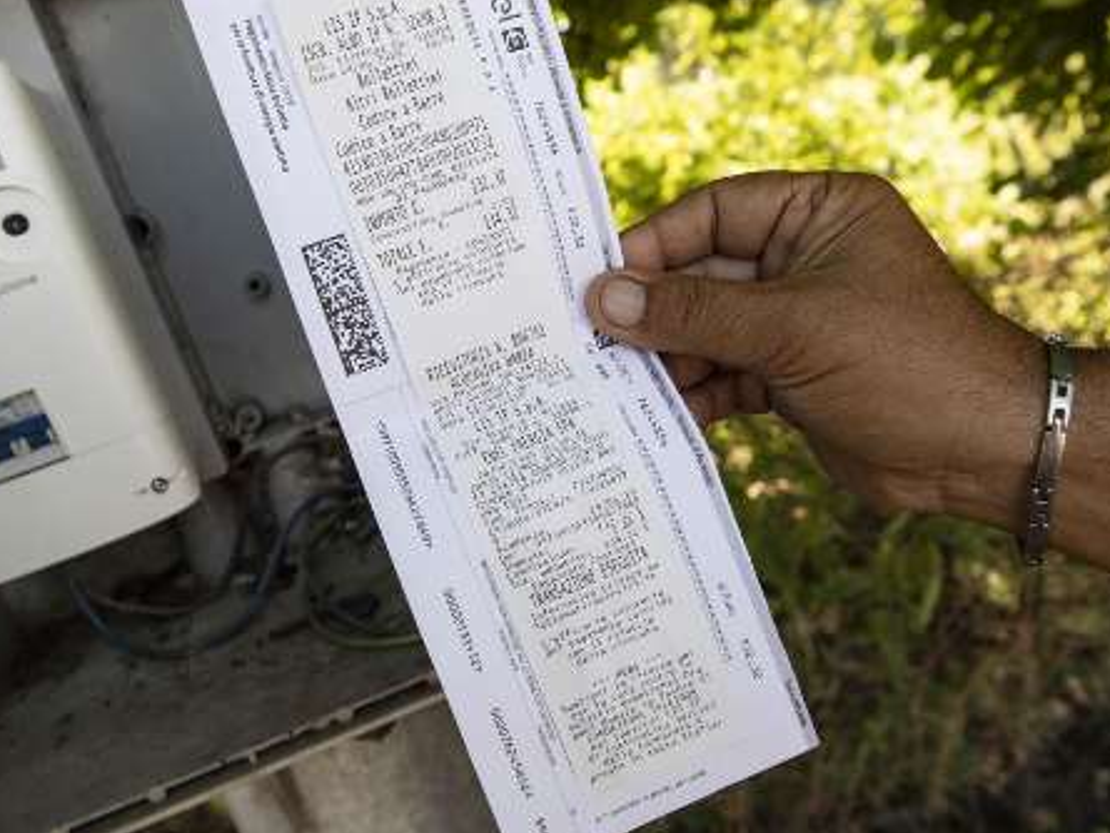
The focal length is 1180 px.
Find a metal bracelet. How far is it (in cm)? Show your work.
Position in the image: (1048, 450)
Edge pixels: (1033, 564), (1063, 337)
Size in the image = sqrt((1063 - 1033)**2 + (564 - 337)**2) = 229 px
Real size ~ 7.7 cm
Depth = focal length * real size / size in the image = 1180 * 7.7 / 229 = 39.7 cm
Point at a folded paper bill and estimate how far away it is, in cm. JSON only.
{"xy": [497, 375], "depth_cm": 36.3}
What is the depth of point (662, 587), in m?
0.375
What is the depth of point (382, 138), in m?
0.344
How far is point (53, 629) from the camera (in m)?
0.536
